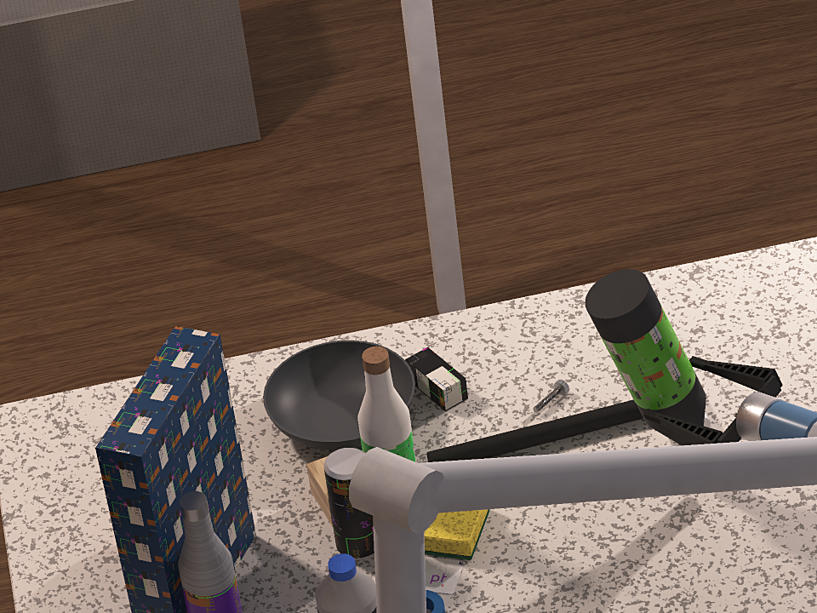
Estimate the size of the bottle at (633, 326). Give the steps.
Physical size ≈ 19.1 cm
Opposite edges: (607, 275), (681, 419)
Apparent size = √((681 − 607)² + (419 − 275)²) = 162 px
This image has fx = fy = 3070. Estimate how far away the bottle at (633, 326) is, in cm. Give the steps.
Distance from the camera = focal length × physical size / apparent size = 3070 × 19.1 / 162 = 362.0 cm
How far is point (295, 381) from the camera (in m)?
3.773
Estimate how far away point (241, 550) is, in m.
3.567
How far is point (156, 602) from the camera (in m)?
3.411
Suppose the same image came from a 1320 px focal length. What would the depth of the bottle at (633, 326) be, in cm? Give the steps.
Distance from the camera = focal length × physical size / apparent size = 1320 × 19.1 / 162 = 155.6 cm
